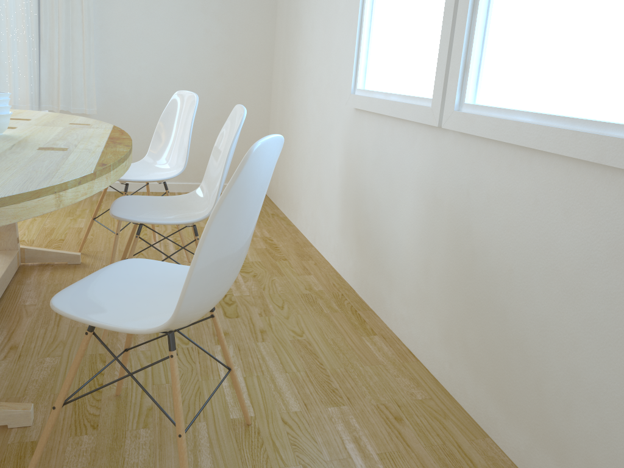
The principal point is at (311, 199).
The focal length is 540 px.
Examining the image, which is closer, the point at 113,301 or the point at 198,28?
the point at 113,301

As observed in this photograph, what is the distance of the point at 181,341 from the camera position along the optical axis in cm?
208

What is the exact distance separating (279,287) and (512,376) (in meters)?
1.34

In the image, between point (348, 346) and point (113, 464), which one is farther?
point (348, 346)

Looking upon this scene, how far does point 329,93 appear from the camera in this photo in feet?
10.2

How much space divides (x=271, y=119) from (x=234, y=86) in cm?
40

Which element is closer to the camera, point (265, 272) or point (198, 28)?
point (265, 272)

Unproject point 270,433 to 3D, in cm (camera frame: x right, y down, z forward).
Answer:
(-12, 69, 160)

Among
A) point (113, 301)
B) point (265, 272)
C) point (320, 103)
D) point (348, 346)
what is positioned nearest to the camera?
point (113, 301)

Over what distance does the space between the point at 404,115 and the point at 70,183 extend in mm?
1264

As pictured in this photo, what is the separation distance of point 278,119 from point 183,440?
327cm

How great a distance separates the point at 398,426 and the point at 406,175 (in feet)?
3.20

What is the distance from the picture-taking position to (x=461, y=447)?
1606mm

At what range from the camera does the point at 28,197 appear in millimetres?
1250

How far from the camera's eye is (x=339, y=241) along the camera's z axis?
9.63 feet

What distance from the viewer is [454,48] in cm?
179

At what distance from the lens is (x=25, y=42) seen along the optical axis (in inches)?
149

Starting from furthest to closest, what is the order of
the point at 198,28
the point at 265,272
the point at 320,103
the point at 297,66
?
the point at 198,28 → the point at 297,66 → the point at 320,103 → the point at 265,272

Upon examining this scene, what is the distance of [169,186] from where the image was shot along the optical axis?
4439 mm

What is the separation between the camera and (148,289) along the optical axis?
1437 millimetres

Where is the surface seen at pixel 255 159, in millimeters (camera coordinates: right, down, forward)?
(-120, -86, 1145)

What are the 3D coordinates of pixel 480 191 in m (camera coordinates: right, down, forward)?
(0.54, -0.03, 1.73)

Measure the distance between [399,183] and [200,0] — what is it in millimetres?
2708
